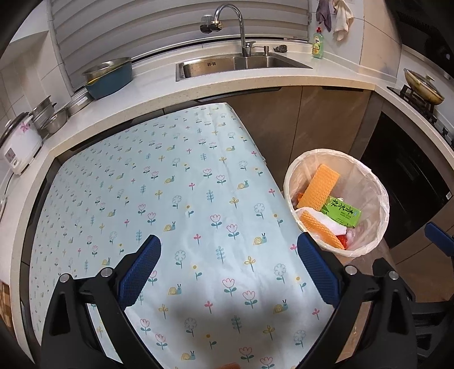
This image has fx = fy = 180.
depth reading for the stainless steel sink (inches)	31.6
